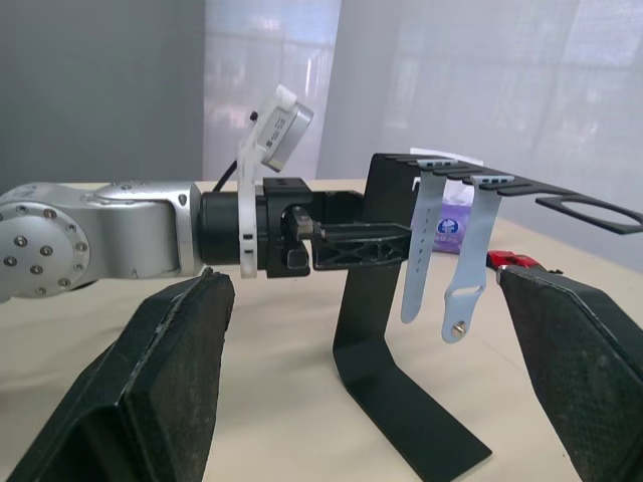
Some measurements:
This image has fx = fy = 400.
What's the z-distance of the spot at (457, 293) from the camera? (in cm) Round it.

about 22cm

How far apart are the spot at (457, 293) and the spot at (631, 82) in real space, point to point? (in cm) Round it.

about 75cm

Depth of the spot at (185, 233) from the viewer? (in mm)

about 235mm

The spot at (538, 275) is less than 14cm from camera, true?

yes

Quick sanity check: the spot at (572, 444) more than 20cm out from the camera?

no

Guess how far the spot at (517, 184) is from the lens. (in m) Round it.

about 0.19m

